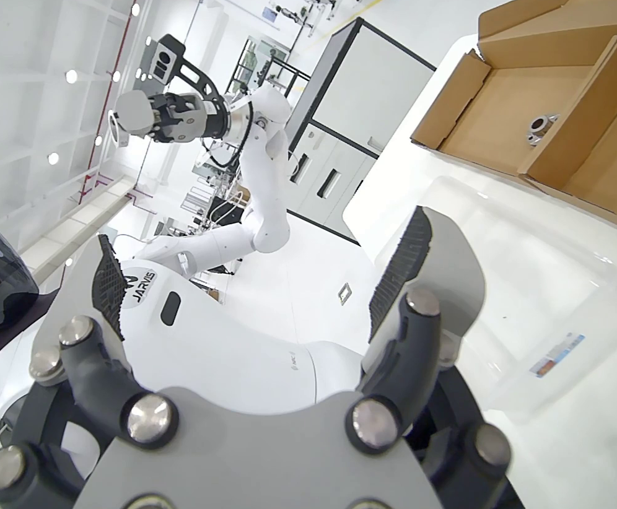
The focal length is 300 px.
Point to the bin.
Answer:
(596, 298)

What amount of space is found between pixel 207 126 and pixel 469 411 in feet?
1.480

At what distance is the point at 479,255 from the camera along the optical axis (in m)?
0.515

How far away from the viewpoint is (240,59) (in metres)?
4.956

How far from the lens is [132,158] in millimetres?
5267

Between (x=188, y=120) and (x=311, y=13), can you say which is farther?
(x=311, y=13)

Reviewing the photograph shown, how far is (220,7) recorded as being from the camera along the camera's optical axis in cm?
467.8

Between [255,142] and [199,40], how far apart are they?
6.120 metres

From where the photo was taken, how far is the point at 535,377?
0.388 metres

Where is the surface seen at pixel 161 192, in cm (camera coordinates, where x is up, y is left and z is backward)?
(119.9, 298.3, -553.0)

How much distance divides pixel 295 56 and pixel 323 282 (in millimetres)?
4477

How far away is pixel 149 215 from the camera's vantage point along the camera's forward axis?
558.8 centimetres

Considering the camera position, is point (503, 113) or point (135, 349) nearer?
point (135, 349)

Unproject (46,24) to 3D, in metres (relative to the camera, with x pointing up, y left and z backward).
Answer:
(2.804, 3.202, -2.804)

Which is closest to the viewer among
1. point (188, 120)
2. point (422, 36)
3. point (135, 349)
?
point (135, 349)

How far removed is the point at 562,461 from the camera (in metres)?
0.336

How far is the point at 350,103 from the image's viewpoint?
102.9cm

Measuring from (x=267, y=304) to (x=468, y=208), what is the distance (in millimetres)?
3307
